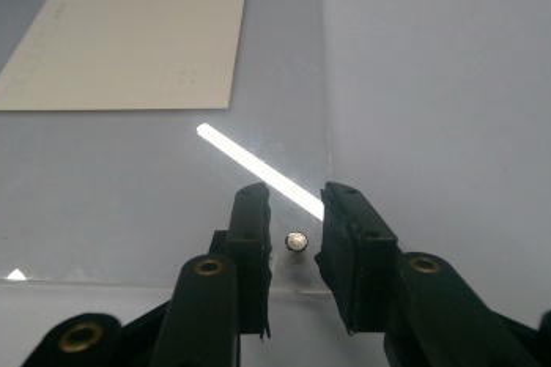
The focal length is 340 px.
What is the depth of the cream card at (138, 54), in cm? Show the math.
Physical size ≈ 13.1 cm
Endpoints: (11, 55), (236, 54)
Apparent size = √((236 − 11)² + (55 − 54)²) = 225 px
Depth = focal length × physical size ÷ apparent size = 340 × 13.1 ÷ 225 = 19.8 cm
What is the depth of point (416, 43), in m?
0.180
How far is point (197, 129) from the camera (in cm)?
16.1
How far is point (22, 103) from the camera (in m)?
0.176
